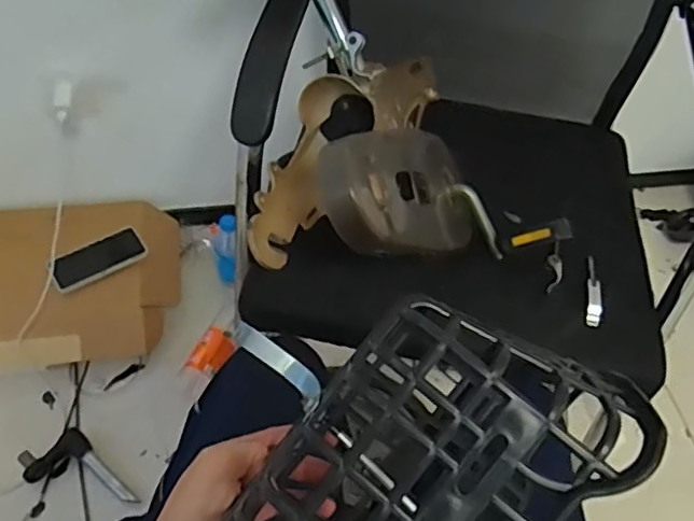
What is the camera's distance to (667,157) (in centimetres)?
148.6

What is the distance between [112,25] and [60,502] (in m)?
0.747

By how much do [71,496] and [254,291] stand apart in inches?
21.86

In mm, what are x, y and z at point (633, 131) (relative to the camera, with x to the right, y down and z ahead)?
(653, -294, 1523)

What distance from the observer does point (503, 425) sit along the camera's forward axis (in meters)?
0.296

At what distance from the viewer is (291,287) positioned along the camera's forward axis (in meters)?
0.736

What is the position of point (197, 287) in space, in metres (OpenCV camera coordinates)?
(-0.282, 0.052, 1.261)

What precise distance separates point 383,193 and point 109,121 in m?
0.724

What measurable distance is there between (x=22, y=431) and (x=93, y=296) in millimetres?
242

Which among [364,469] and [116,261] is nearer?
[364,469]

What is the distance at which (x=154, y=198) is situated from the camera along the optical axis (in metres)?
1.290

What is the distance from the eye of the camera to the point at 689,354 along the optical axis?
4.223 feet

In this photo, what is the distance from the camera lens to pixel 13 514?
1.009 meters

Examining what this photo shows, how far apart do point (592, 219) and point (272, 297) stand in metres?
0.410

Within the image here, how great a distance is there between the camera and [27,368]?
112.8cm

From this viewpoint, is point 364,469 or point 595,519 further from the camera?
point 595,519

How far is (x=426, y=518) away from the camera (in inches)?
11.61

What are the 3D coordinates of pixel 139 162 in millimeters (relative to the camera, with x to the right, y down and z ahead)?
(-382, -181, 1227)

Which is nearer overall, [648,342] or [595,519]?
[648,342]

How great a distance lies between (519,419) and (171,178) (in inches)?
42.76

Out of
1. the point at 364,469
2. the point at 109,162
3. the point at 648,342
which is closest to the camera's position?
the point at 364,469

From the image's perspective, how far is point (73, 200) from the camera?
1.227m

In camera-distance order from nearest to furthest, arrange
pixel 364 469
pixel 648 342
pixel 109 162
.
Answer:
pixel 364 469
pixel 648 342
pixel 109 162
